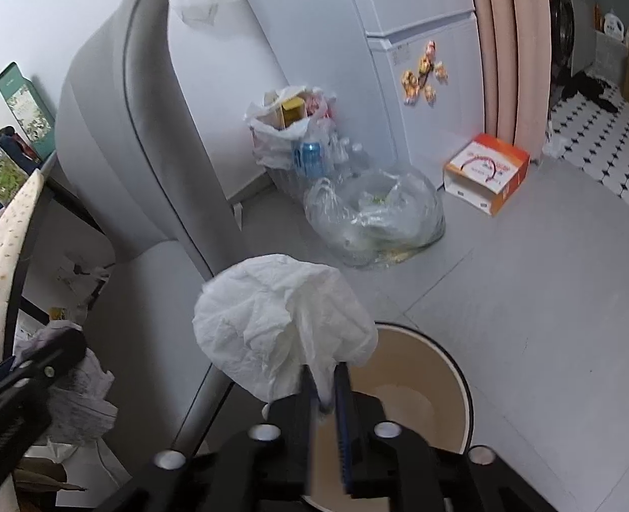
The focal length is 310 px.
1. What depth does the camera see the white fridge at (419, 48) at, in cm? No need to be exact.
62 cm.
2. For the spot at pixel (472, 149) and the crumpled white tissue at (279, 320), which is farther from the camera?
The spot at pixel (472, 149).
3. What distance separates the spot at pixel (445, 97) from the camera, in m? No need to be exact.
0.76 m.
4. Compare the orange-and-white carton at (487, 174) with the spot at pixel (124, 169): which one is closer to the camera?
The spot at pixel (124, 169).
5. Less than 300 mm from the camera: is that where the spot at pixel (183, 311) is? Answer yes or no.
No.
